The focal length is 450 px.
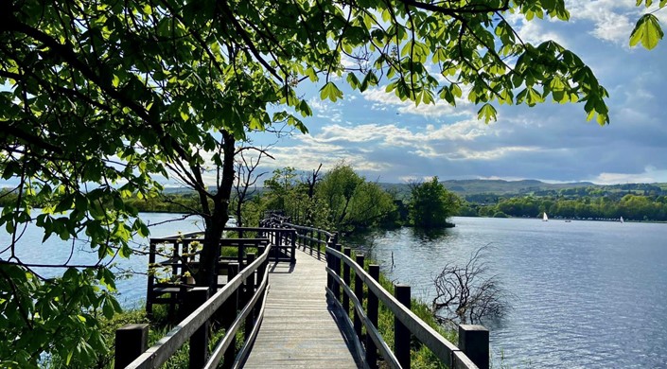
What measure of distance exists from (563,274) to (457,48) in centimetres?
3115

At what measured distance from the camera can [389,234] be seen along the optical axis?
68.4 metres

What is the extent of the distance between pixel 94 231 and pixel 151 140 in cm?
73

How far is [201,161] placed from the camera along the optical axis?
4469 millimetres

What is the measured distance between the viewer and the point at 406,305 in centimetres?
402

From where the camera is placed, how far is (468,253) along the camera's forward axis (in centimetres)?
4359

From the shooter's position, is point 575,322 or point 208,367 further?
point 575,322

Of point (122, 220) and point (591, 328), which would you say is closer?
point (122, 220)

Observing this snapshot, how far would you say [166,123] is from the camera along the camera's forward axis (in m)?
3.40

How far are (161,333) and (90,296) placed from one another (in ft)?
24.8

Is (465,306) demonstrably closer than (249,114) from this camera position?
No

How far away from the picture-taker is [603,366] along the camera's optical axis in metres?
13.7

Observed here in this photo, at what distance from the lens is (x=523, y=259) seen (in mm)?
39500

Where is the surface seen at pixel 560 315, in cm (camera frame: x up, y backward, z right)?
(-561, -1939, 972)

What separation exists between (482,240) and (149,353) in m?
65.6

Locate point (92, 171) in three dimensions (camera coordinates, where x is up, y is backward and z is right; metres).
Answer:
(0.09, -3.28, -1.75)

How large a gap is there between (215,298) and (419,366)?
17.8 ft

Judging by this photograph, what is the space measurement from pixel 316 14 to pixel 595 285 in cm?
2985

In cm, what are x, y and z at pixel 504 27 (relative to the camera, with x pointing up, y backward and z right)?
(127, -369, 139)

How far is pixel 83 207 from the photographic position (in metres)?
2.97

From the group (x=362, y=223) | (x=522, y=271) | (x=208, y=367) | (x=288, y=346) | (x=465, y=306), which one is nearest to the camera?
(x=208, y=367)

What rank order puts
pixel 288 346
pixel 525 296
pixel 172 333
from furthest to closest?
pixel 525 296, pixel 288 346, pixel 172 333

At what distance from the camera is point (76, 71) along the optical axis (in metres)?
4.09
